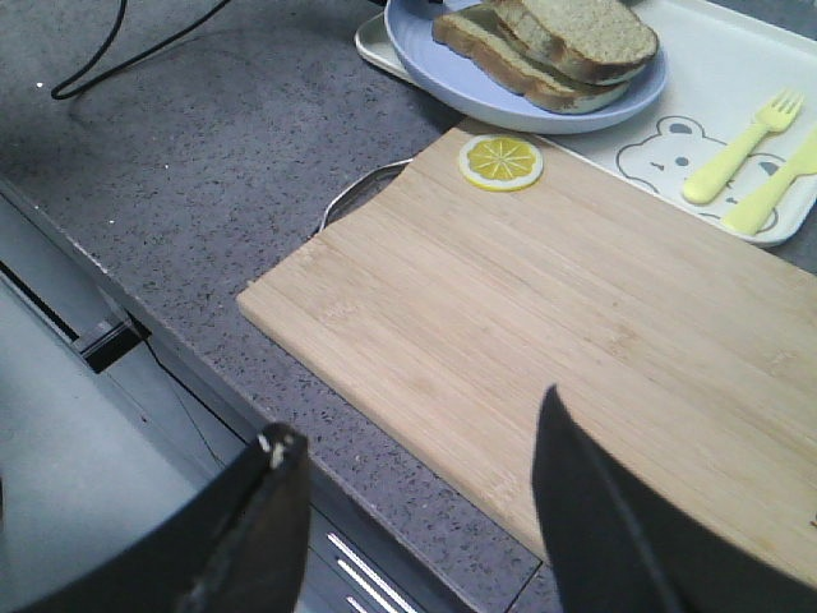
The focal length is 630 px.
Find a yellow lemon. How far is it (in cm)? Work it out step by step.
Position in the image: (498, 162)
Edge pixels: (458, 162), (543, 162)
Span in the image = 543 - 458 = 85 px
Physical span: about 5.8 cm
Depth = focal length * physical span / span in the image = 630 * 5.8 / 85 = 43.0 cm
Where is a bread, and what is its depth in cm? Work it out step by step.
Position in the image: (594, 41)
Edge pixels: (512, 42), (658, 42)
Span in the image = 658 - 512 = 146 px
Physical span: about 10.6 cm
Depth = focal length * physical span / span in the image = 630 * 10.6 / 146 = 45.7 cm
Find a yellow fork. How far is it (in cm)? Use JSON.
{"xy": [781, 109], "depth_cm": 49.2}
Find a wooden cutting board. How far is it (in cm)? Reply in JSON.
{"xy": [455, 299], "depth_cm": 36.7}
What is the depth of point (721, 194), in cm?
43.9
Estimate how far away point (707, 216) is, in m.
0.426
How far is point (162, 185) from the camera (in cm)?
44.7
